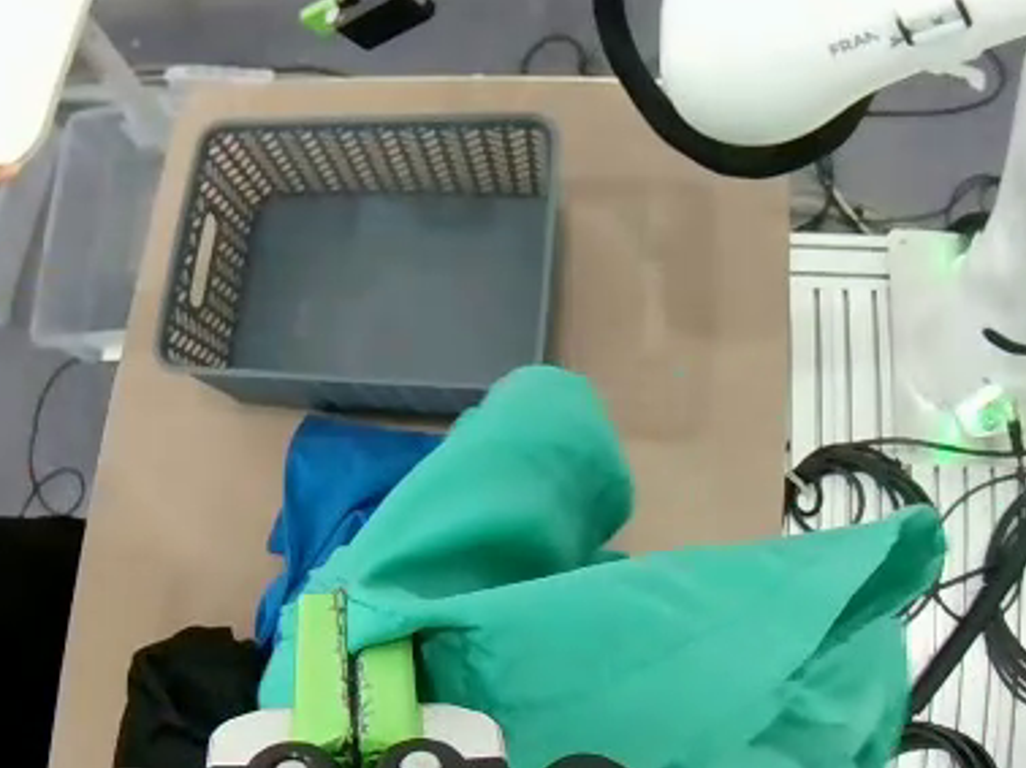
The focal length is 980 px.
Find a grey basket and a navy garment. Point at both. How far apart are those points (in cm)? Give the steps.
Grey basket: at (362, 261), depth ≈ 87.2 cm
Navy garment: at (343, 465), depth ≈ 74.8 cm
Difference across the image ≈ 17.1 cm
Depth difference = 87.2 − 74.8 = 12.4 cm
Straight-line distance = √(difference across the image² + depth difference²) = √(17.1² + 12.4²) = 21.1 cm
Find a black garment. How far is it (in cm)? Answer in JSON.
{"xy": [191, 682], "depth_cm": 66.5}
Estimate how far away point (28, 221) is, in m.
2.067
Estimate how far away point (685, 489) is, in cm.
75.2
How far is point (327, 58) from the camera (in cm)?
205.3
